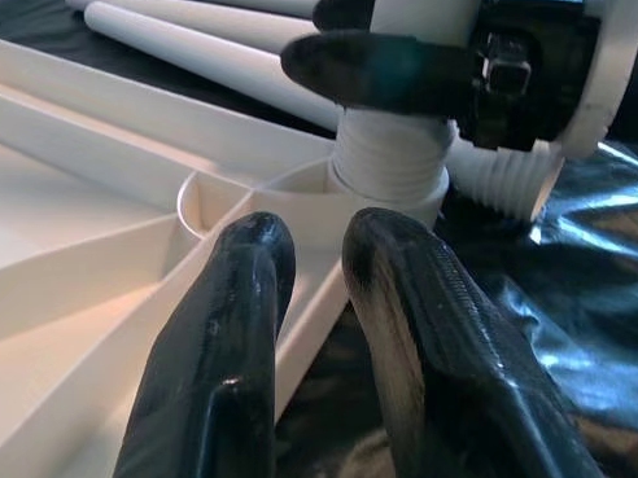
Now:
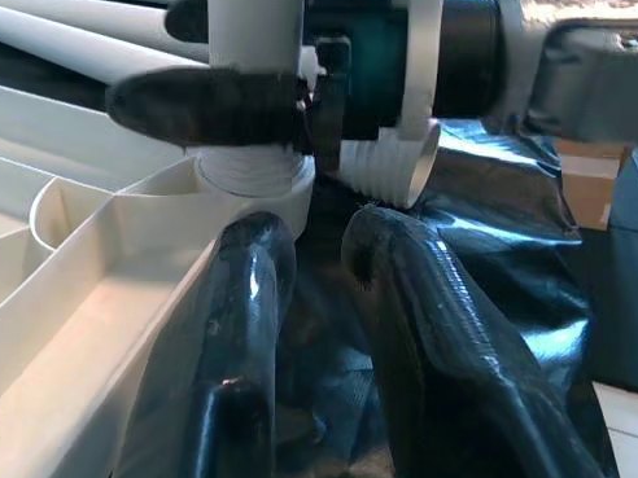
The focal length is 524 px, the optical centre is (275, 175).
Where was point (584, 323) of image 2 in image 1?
out of view
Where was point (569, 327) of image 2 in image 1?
out of view
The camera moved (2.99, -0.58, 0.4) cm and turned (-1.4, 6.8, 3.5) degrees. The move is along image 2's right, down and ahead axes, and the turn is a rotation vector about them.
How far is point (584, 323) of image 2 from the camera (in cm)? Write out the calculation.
Match in image 1: out of view, so can't triangulate
Depth ≈ 22.2 cm
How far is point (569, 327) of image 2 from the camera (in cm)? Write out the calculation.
Match in image 1: out of view, so can't triangulate
Depth ≈ 21.9 cm
